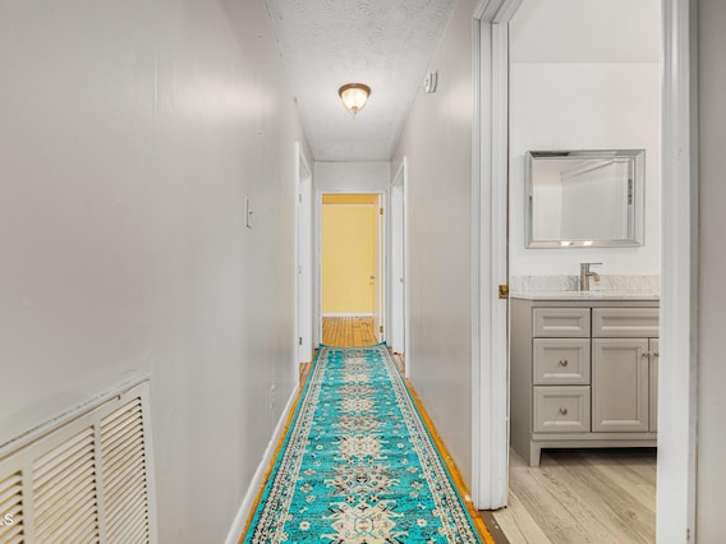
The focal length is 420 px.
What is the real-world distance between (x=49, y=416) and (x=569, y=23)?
9.15 ft

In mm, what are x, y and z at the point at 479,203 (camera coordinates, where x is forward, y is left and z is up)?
(1721, -478, 280)

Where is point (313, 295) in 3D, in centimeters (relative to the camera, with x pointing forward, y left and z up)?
(481, 57, -27)

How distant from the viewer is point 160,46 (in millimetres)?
914

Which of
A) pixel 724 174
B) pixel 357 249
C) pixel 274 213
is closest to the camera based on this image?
pixel 724 174

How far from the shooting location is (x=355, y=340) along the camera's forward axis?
225 inches

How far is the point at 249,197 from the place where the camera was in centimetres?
174

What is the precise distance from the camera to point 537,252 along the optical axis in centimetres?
270

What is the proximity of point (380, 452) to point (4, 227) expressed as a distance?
6.80 ft

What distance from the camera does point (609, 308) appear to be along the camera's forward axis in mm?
2147

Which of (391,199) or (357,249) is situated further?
(357,249)

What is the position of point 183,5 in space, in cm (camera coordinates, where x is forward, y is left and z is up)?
(106, 46, 68)

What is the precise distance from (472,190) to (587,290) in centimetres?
134

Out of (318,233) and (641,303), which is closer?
(641,303)

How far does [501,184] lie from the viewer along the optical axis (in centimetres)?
171

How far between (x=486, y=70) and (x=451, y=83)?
447 mm

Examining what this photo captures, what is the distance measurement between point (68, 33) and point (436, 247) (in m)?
2.11

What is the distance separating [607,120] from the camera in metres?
2.67

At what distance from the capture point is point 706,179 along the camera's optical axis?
2.21ft

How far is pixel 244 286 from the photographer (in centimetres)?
166

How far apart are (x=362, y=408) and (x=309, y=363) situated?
5.06 ft

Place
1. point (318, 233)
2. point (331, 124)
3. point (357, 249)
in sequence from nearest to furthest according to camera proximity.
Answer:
point (331, 124) < point (318, 233) < point (357, 249)

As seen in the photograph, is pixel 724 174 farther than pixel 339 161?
No
